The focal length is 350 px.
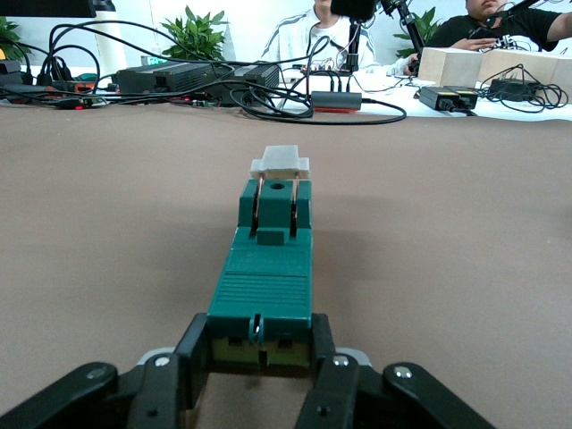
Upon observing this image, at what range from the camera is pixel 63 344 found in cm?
16.3

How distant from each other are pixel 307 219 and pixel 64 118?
54.2cm

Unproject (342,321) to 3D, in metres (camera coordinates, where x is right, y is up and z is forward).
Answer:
(0.028, -0.053, 0.178)

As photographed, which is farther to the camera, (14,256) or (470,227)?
(470,227)

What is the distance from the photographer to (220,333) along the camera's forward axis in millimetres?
143

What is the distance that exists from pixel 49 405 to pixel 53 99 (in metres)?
0.69

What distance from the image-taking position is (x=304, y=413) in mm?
85

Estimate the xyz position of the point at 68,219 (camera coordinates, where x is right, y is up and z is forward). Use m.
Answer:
(-0.171, -0.001, 0.267)

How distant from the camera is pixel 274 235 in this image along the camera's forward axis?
182 millimetres

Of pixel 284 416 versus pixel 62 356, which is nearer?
pixel 284 416

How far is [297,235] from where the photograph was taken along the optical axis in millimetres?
190

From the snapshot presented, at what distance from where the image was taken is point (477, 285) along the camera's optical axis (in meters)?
0.20

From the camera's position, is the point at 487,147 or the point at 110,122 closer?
the point at 487,147

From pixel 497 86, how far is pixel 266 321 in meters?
0.88

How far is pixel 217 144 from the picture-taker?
1.446 feet

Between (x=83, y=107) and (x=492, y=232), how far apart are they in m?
0.66

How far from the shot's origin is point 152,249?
0.23m

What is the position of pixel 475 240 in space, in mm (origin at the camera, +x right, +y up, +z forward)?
(135, -16, 248)

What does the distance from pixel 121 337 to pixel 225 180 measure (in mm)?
197

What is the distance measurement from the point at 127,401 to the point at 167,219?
0.589ft

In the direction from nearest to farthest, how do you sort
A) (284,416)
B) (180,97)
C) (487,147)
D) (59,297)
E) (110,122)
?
(284,416) → (59,297) → (487,147) → (110,122) → (180,97)

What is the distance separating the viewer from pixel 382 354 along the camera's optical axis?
16.0cm

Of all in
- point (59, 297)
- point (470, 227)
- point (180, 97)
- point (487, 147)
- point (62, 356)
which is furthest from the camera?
point (180, 97)
